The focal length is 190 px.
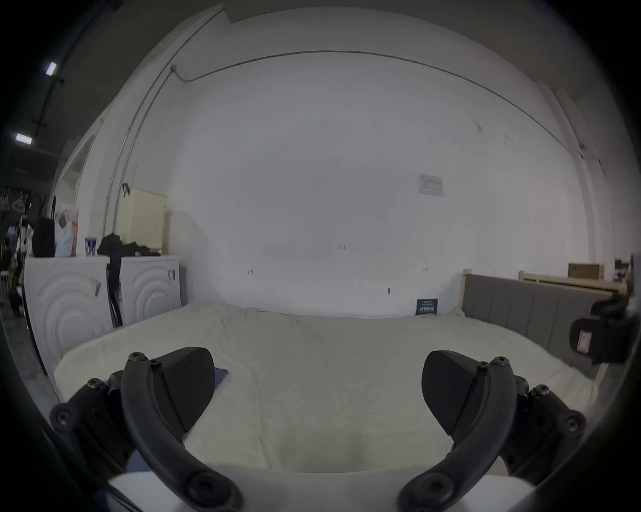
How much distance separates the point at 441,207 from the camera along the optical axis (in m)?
1.226

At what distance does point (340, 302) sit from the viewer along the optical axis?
126.8cm

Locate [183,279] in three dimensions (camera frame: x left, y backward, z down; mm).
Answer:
(1182, -1360, 193)

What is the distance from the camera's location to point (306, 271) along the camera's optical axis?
128.5cm

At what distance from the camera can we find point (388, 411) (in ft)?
1.207

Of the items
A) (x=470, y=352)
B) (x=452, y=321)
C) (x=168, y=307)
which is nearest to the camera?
(x=470, y=352)

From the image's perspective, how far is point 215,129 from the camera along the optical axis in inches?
52.45

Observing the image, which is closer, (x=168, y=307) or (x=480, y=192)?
(x=168, y=307)

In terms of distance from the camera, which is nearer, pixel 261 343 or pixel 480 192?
pixel 261 343

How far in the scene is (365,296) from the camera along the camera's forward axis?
1260 millimetres

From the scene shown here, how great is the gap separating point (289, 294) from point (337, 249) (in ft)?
1.487

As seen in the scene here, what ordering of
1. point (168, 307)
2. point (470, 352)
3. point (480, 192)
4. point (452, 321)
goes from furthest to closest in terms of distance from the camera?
point (480, 192), point (168, 307), point (452, 321), point (470, 352)

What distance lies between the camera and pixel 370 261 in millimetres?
1261

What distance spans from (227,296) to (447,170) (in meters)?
2.022

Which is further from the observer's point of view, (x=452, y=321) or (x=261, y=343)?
(x=452, y=321)

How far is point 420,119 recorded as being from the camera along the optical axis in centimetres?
122.9

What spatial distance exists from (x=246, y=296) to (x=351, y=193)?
1057 millimetres

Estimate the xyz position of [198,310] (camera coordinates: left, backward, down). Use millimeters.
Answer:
(782, -1030, 345)

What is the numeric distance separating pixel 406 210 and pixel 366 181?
1.157 ft

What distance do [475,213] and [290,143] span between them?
62.75 inches

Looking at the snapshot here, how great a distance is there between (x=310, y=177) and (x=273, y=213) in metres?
0.368

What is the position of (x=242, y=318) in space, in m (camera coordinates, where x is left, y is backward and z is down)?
(0.465, -1.033, 0.363)

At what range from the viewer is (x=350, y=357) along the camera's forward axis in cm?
68.0
